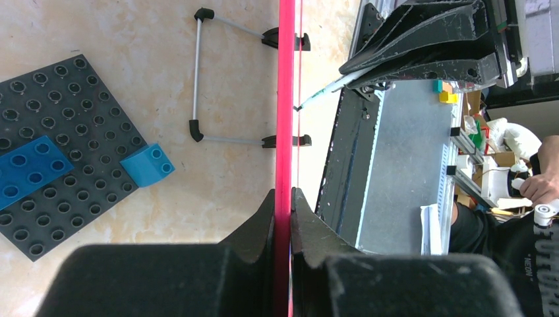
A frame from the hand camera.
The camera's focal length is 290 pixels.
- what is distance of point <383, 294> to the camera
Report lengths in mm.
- Its depth is about 30 mm.
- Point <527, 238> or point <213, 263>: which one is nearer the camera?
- Looks like point <213, 263>.
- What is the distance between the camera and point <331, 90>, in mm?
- 279 mm, roughly.
